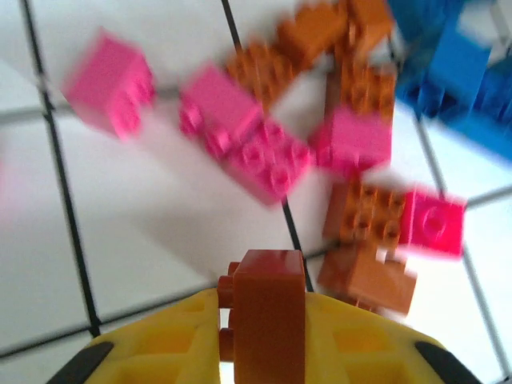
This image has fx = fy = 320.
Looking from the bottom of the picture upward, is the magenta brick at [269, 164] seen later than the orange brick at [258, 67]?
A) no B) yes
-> A
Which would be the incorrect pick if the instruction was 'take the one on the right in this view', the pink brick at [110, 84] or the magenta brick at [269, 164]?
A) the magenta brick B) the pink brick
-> B
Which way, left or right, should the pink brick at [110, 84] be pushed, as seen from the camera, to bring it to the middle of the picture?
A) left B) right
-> B
